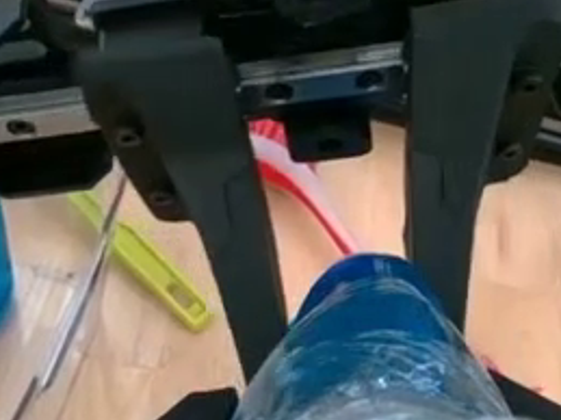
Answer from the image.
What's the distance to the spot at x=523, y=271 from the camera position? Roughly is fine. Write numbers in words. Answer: Forty-six centimetres.
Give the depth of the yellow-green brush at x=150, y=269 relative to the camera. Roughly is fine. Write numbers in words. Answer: Thirty-nine centimetres.
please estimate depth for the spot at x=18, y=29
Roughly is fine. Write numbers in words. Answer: Fifteen centimetres.
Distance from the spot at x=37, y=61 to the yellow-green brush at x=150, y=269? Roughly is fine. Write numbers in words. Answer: Twenty-five centimetres.
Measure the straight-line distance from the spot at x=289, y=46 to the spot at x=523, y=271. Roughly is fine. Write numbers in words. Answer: Thirty-five centimetres.
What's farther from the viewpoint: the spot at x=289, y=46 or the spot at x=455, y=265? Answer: The spot at x=289, y=46.
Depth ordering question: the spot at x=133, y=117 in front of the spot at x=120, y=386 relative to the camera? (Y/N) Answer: Y.
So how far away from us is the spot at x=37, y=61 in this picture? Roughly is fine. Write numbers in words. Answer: Sixteen centimetres.
